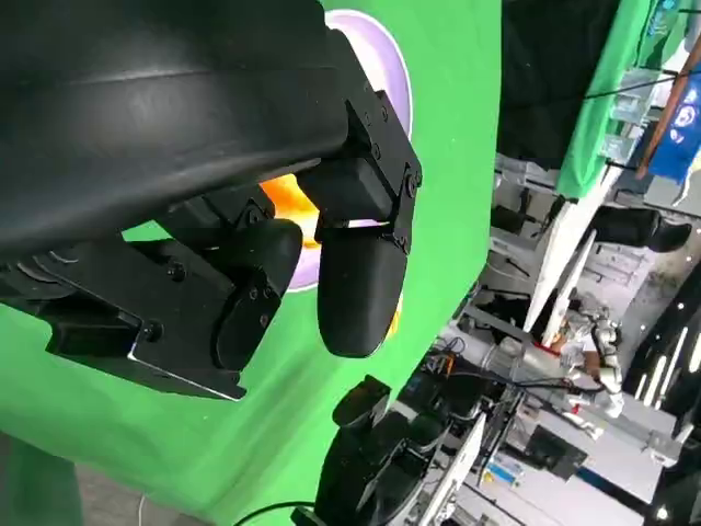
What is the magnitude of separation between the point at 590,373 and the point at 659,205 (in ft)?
5.03

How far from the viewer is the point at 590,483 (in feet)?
8.80

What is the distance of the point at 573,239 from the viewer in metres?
1.51

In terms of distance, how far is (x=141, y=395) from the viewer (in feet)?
0.91

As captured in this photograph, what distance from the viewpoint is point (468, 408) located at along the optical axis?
2608mm

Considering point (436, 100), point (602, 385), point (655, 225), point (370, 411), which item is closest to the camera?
point (370, 411)

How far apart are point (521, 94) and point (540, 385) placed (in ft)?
6.61

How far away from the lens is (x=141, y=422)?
285 millimetres

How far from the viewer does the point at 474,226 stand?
71.0cm

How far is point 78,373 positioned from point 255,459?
0.24 metres

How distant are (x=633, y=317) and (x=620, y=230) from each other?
1.93 meters

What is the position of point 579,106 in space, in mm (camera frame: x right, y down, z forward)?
(455, -323, 871)

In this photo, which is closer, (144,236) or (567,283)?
(144,236)

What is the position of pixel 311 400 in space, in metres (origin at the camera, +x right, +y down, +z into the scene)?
(-0.049, 0.149, 0.472)

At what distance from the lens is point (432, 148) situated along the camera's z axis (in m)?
0.48

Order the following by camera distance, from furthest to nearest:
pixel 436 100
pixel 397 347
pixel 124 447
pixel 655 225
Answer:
pixel 655 225
pixel 397 347
pixel 436 100
pixel 124 447

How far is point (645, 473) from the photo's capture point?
8.358 feet

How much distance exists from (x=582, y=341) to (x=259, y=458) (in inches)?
100.91

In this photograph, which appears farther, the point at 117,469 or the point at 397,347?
the point at 397,347

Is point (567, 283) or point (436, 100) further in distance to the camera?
point (567, 283)

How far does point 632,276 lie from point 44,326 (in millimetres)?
5048

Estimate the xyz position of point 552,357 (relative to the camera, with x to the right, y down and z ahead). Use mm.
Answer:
(1139, 543, 2494)

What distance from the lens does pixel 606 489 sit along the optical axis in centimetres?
264.4
